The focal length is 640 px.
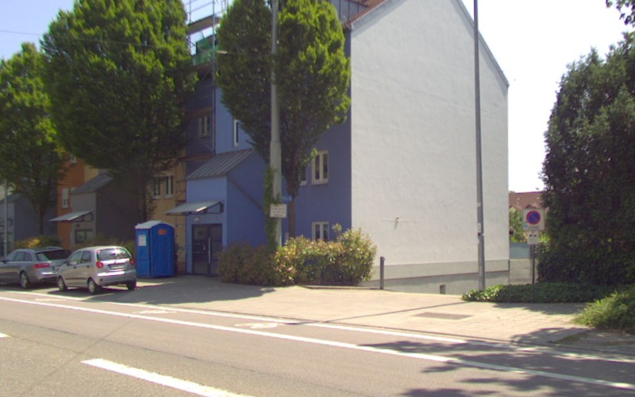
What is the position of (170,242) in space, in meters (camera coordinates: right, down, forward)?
(-5.90, 1.74, 26.35)

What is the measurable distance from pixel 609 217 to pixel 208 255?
15.9m

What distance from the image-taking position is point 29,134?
35793 mm

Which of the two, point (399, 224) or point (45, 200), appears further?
point (45, 200)

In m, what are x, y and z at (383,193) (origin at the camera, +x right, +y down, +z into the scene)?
(2.62, -0.20, 25.02)

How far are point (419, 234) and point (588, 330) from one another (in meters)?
16.0

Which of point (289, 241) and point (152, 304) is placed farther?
point (289, 241)

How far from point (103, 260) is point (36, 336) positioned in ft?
37.1

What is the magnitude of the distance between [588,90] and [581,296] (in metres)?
5.19

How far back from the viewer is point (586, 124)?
48.0ft

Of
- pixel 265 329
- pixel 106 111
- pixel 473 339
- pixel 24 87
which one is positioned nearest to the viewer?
pixel 473 339

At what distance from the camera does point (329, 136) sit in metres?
24.7

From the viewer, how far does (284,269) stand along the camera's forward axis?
20855 mm

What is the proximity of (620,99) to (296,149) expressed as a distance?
36.9 ft

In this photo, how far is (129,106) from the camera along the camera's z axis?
1109 inches

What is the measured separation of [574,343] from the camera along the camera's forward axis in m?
9.47

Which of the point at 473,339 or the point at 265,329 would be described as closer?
the point at 473,339

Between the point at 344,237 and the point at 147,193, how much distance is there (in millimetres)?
11607

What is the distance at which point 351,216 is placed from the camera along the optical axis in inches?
933

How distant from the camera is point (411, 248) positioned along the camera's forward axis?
26.1m

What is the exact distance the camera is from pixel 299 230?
25.7 m

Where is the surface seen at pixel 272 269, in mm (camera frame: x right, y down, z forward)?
(-1429, 2222, 20685)

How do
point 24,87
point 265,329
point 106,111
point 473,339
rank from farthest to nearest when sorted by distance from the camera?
point 24,87 > point 106,111 > point 265,329 > point 473,339
